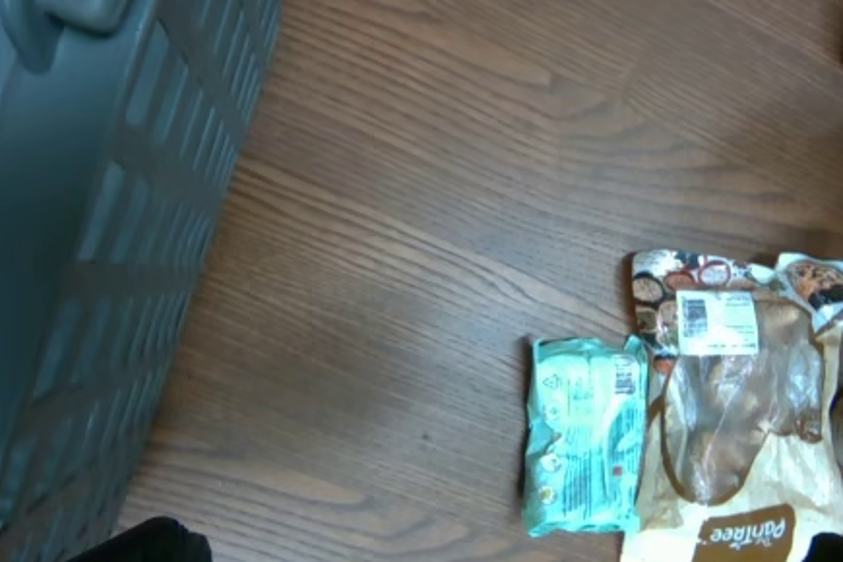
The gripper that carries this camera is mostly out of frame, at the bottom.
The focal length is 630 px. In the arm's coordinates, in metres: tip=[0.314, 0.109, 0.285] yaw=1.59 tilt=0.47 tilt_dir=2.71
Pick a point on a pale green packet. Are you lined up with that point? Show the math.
Pale green packet: pixel (590, 373)
Where the gripper would land: (395, 371)
Gap right in the image ≈ 0.115 m
Gap up in the image ≈ 0.001 m
Image right, in the arm's axes = (cos(yaw), sin(yaw)) = (cos(1.59), sin(1.59)) = (-0.019, 1.000)
Image up, in the arm's axes = (-sin(yaw), cos(yaw)) = (-1.000, -0.019)
Move = gap right · image right + gap up · image up = 0.115 · (-0.019, 1.000) + 0.001 · (-1.000, -0.019) = (-0.003, 0.115) m
Target = tip + move = (0.314, 0.109) + (-0.003, 0.115) = (0.311, 0.224) m
Distance to move = √((-0.003)² + 0.115²) = 0.115 m
Lined up (within 0.02 m)? 0.115 ≥ 0.02, so no
